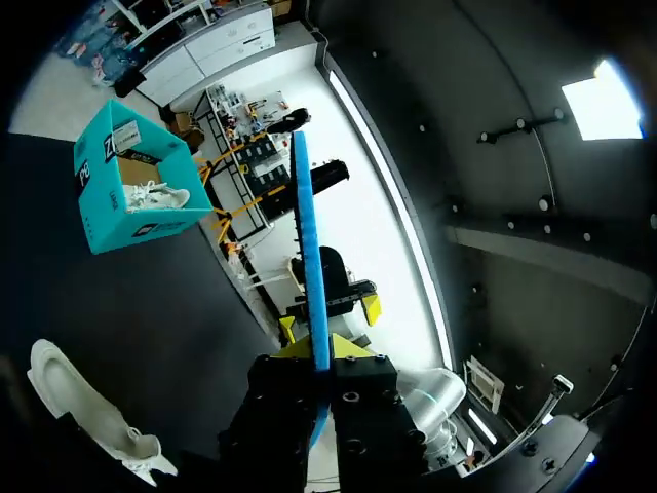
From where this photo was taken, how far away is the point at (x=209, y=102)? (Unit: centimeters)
roughly 213.2 cm
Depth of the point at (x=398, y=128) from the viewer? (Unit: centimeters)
roughly 269.2 cm
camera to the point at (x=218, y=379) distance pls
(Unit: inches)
roughly 18.0 in
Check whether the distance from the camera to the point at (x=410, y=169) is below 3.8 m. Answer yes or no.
yes
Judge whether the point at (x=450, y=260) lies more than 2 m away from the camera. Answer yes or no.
yes
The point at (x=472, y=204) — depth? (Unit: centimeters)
roughly 243.3 cm
